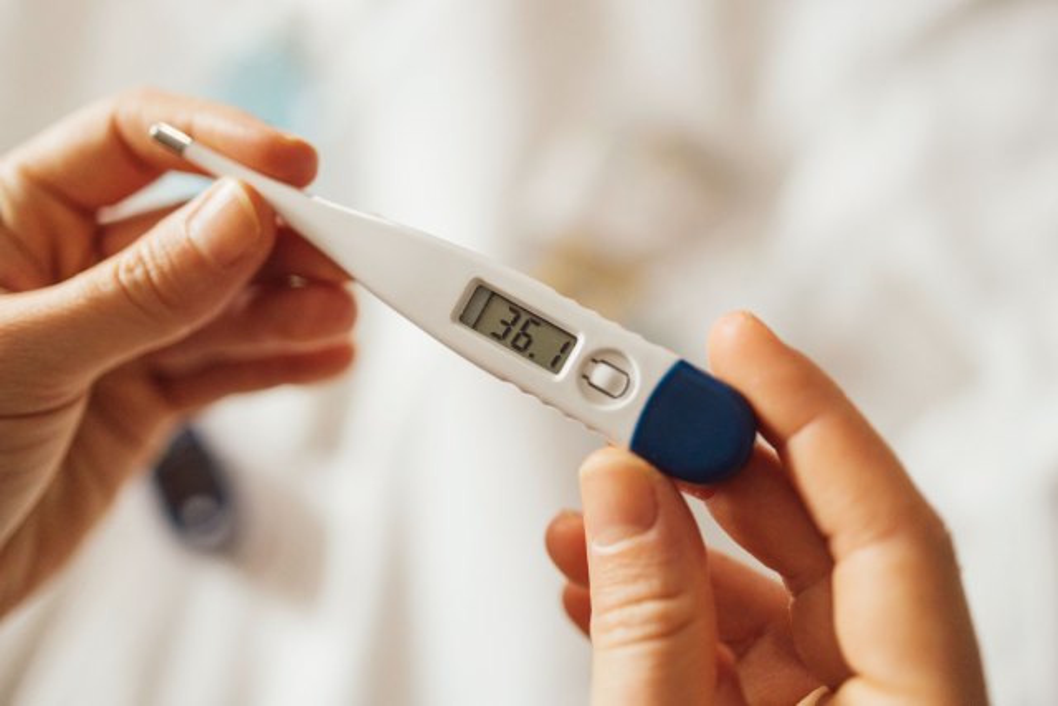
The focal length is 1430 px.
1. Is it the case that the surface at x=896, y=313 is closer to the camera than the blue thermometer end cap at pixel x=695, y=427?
No
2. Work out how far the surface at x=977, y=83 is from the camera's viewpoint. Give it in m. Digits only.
0.385
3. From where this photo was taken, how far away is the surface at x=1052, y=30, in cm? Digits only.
37.9
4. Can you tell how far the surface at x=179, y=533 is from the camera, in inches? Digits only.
15.1
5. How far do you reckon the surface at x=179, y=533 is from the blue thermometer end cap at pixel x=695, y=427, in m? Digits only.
0.179
